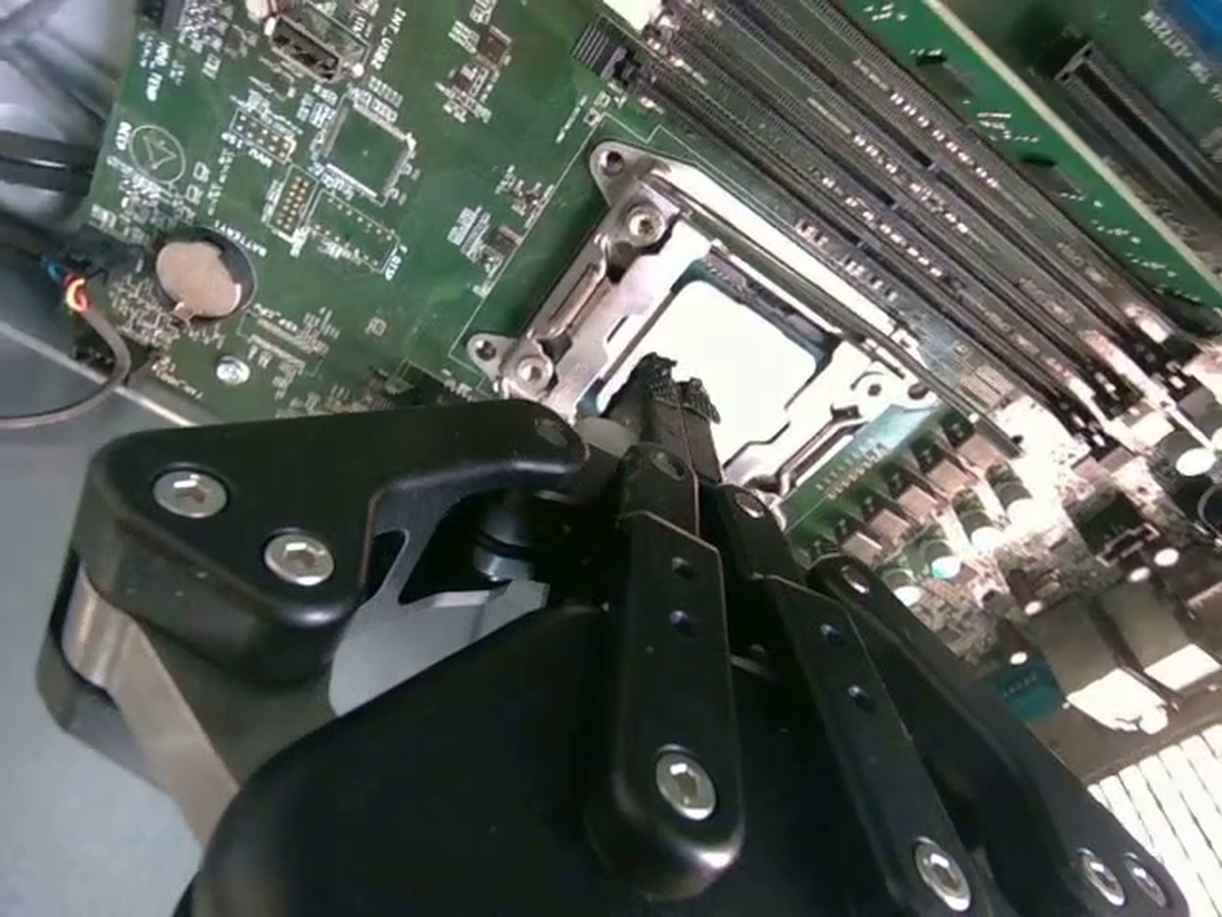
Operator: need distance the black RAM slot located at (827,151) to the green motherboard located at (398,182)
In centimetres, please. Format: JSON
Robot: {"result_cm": 9.3}
